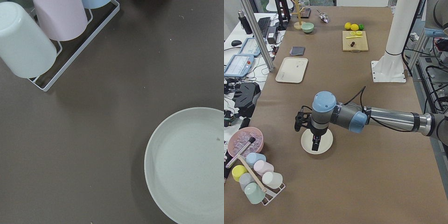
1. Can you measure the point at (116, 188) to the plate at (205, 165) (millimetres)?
160 millimeters
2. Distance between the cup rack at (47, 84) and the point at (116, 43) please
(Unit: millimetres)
154 millimeters
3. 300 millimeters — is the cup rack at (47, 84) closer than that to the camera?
No
